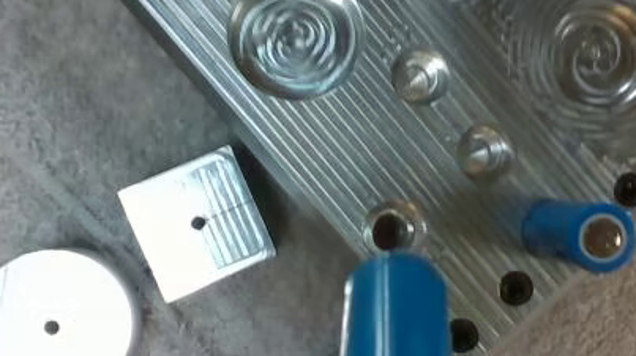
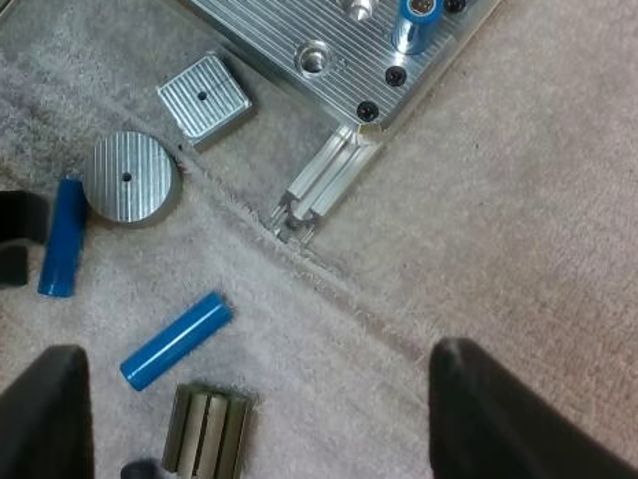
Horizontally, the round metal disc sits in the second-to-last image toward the left.
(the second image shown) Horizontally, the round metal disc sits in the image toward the left.
